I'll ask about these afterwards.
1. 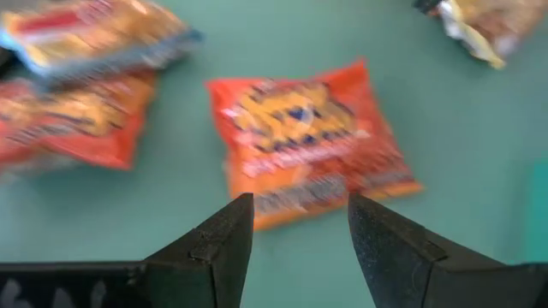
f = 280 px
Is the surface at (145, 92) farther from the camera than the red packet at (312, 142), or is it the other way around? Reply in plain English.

Between the surface at (145, 92) and the red packet at (312, 142), the one lying at greater depth is the surface at (145, 92).

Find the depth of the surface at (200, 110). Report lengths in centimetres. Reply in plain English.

The image puts the surface at (200, 110) at a depth of 25.3 centimeters.

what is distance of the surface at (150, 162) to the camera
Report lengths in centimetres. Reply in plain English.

The distance between the lens and the surface at (150, 162) is 23.1 centimeters.

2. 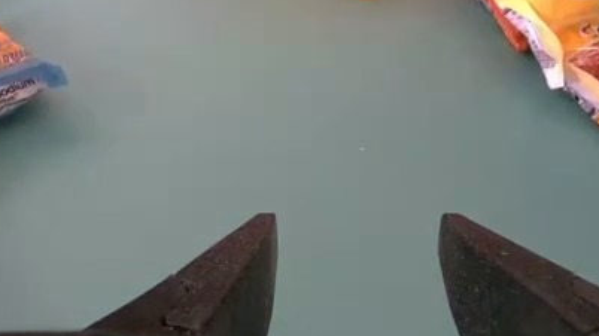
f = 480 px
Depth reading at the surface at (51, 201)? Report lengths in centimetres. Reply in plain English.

Judging by eye, the surface at (51, 201) is 22.2 centimeters from the camera.

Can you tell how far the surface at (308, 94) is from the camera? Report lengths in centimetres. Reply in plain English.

The distance between the lens and the surface at (308, 94) is 26.5 centimeters.

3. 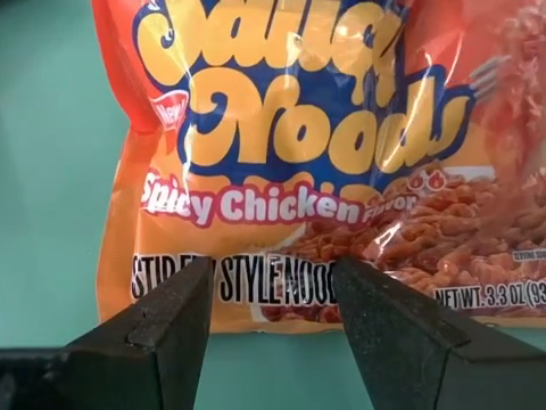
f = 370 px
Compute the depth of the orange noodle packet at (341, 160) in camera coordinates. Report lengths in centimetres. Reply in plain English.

The distance between the lens and the orange noodle packet at (341, 160) is 9.8 centimeters.

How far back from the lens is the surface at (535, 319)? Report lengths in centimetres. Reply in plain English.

Looking through the camera, the surface at (535, 319) is about 11.7 centimeters away.

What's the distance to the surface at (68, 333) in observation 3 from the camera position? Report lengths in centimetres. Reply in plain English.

The distance from the camera to the surface at (68, 333) in observation 3 is 10.5 centimeters.

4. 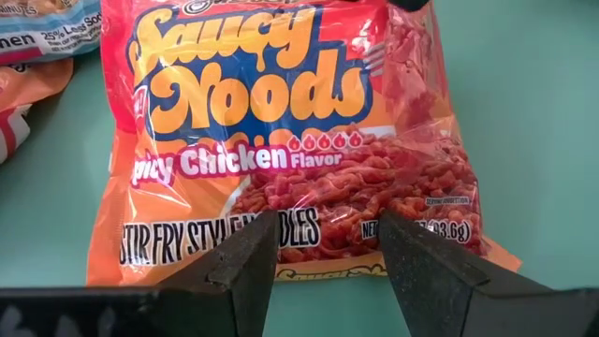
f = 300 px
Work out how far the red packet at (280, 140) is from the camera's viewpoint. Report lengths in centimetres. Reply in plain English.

Along the camera's viewing axis, the red packet at (280, 140) is 10.2 centimeters out.

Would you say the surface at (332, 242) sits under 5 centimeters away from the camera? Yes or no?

no

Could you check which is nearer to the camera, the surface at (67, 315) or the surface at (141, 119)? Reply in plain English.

From the camera's viewpoint, the closer of the surface at (67, 315) and the surface at (141, 119) is the surface at (67, 315).

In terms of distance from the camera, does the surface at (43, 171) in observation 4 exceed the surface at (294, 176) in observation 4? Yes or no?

yes

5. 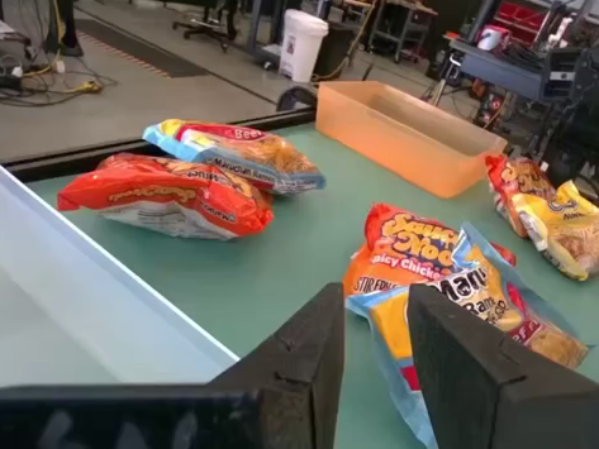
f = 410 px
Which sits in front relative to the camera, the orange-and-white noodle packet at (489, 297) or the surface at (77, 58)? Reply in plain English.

In the comparison between the orange-and-white noodle packet at (489, 297) and the surface at (77, 58), the closer to the camera is the orange-and-white noodle packet at (489, 297).

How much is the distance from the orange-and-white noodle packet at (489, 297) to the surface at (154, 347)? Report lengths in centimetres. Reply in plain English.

From the orange-and-white noodle packet at (489, 297) to the surface at (154, 347) it is 18.9 centimeters.

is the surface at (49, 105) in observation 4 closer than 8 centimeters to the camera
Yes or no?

no

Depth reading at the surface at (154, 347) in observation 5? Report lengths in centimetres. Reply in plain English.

The scene depth at the surface at (154, 347) in observation 5 is 19.6 centimeters.

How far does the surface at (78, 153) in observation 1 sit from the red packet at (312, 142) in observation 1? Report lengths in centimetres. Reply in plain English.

Going straight from the red packet at (312, 142) in observation 1 to the surface at (78, 153) in observation 1 covers 15.7 centimeters.

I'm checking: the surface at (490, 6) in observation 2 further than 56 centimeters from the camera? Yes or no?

no

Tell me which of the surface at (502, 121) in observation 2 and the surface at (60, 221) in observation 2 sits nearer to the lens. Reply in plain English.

Of the surface at (60, 221) in observation 2 and the surface at (502, 121) in observation 2, the one nearer the lens is the surface at (60, 221) in observation 2.

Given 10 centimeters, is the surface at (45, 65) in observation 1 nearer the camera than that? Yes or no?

no

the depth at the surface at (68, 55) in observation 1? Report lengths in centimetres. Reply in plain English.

The distance between the lens and the surface at (68, 55) in observation 1 is 20.5 centimeters.

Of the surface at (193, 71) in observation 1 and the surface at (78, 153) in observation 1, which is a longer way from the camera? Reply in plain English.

Between the surface at (193, 71) in observation 1 and the surface at (78, 153) in observation 1, the one lying at greater depth is the surface at (193, 71) in observation 1.

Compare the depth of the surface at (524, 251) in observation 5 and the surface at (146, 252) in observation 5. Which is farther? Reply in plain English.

Comparing the surface at (524, 251) in observation 5 with the surface at (146, 252) in observation 5, the object at greater depth is the surface at (524, 251) in observation 5.

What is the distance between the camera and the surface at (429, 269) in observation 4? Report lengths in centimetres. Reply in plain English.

The distance from the camera to the surface at (429, 269) in observation 4 is 7.2 centimeters.

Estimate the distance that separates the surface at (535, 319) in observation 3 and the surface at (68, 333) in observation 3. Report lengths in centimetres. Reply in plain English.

The distance of the surface at (535, 319) in observation 3 from the surface at (68, 333) in observation 3 is about 14.0 centimeters.

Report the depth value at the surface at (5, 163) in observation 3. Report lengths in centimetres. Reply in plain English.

The range from the camera to the surface at (5, 163) in observation 3 is 12.1 centimeters.

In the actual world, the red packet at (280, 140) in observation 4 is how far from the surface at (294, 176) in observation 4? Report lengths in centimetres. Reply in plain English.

The red packet at (280, 140) in observation 4 and the surface at (294, 176) in observation 4 are 1.3 centimeters apart.

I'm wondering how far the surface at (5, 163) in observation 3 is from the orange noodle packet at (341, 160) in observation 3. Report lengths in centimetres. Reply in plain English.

The distance separating the orange noodle packet at (341, 160) in observation 3 and the surface at (5, 163) in observation 3 is roughly 11.4 centimeters.

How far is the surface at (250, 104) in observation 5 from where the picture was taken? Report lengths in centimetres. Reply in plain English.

From the lens, the surface at (250, 104) in observation 5 is about 334.8 centimeters away.

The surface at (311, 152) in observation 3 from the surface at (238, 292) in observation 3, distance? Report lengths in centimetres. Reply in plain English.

A string stretched from the surface at (311, 152) in observation 3 to the surface at (238, 292) in observation 3 would measure 4.4 centimeters.

